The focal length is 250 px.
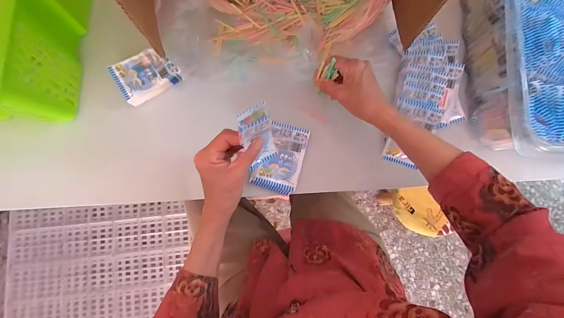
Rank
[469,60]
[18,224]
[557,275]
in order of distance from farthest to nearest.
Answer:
[18,224] → [469,60] → [557,275]

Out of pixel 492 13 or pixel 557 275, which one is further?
pixel 492 13

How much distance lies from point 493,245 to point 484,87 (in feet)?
0.907

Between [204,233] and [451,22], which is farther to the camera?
[451,22]

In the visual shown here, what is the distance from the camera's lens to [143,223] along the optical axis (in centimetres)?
73.2

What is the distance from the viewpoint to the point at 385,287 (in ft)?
1.287

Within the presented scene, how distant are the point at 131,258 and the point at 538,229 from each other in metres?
0.854

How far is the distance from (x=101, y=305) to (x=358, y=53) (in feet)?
2.923

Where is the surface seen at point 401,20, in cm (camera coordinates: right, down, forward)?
(20.5, -23.7, 43.7)

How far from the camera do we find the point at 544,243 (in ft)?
0.837

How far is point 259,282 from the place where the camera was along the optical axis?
1.423 feet

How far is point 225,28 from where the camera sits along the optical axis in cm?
45.0

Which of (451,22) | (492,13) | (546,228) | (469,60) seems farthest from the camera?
(451,22)

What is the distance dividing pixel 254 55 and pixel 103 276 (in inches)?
28.71

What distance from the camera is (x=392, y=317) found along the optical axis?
259 millimetres

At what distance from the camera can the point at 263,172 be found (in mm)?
411

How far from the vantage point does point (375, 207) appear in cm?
107.8

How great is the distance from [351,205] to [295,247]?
151 mm

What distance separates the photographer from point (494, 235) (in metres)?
0.283

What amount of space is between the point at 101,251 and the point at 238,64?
2.182 feet

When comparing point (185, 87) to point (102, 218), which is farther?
point (102, 218)

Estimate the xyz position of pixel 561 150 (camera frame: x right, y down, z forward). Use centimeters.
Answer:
(36.9, -1.2, 33.7)

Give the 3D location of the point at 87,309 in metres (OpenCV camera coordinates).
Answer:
(-0.529, 0.407, 0.691)
